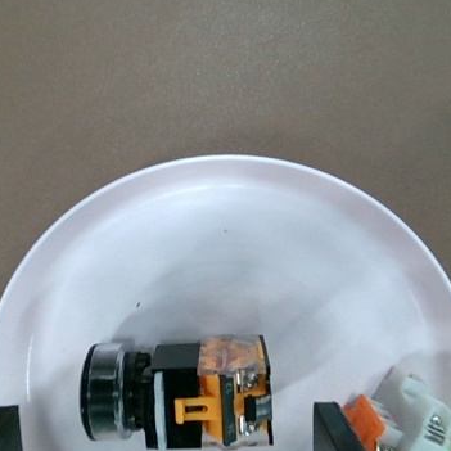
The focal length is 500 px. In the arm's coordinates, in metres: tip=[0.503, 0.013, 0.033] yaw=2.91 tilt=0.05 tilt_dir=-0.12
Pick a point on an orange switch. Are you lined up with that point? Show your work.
Orange switch: pixel (183, 391)
Spot straight below the gripper: (167, 410)
Gap right in the image ~ 0.006 m
Gap up in the image ~ 0.005 m
Image right, in the arm's axes = (cos(yaw), sin(yaw)) = (cos(2.91), sin(2.91)) = (-0.973, 0.230)
Image up, in the arm's axes = (-sin(yaw), cos(yaw)) = (-0.230, -0.973)
Move = gap right * image right + gap up * image up = 0.006 * (-0.973, 0.230) + 0.005 * (-0.230, -0.973) = (-0.007, -0.003) m
Target = tip + move = (0.503, 0.013) + (-0.007, -0.003) = (0.496, 0.010) m
Length of the move = sqrt((-0.007)**2 + (-0.003)**2) = 0.008 m
Lined up (within 0.02 m)? 0.008 < 0.02, so yes
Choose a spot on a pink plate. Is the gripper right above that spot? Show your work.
Pink plate: pixel (235, 231)
Spot straight below the gripper: (167, 410)
Gap right in the image ~ 0.025 m
Gap up in the image ~ 0.056 m
Image right, in the arm's axes = (cos(yaw), sin(yaw)) = (cos(2.91), sin(2.91)) = (-0.973, 0.230)
Image up, in the arm's axes = (-sin(yaw), cos(yaw)) = (-0.230, -0.973)
Move = gap right * image right + gap up * image up = 0.025 * (-0.973, 0.230) + 0.056 * (-0.230, -0.973) = (-0.037, -0.049) m
Target = tip + move = (0.503, 0.013) + (-0.037, -0.049) = (0.466, -0.036) m
Length of the move = sqrt((-0.037)**2 + (-0.049)**2) = 0.061 m
Lined up (within 0.02 m)? 0.061 >= 0.02, so no
